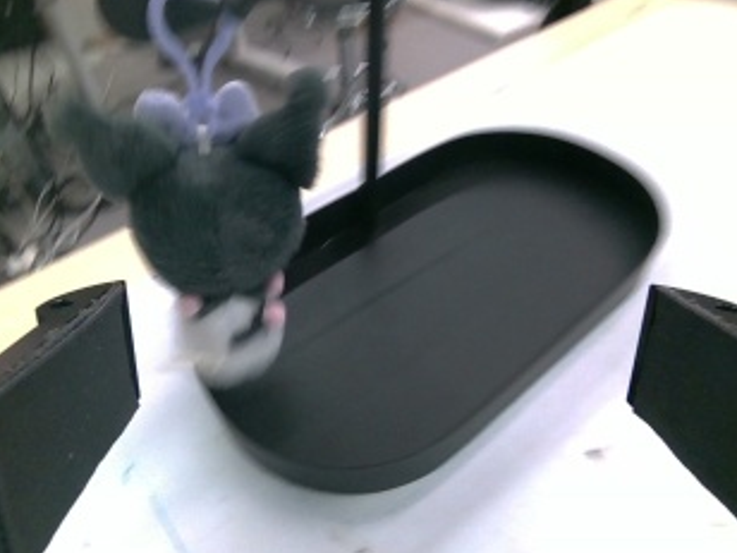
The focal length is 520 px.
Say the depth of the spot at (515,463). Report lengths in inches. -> approx. 9.6 in
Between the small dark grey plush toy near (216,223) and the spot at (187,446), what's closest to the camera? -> the small dark grey plush toy near (216,223)
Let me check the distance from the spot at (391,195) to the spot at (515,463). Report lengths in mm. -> approx. 190 mm
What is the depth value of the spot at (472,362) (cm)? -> approx. 28.0 cm
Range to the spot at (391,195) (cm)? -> approx. 35.9 cm
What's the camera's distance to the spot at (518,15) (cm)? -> approx. 206.5 cm
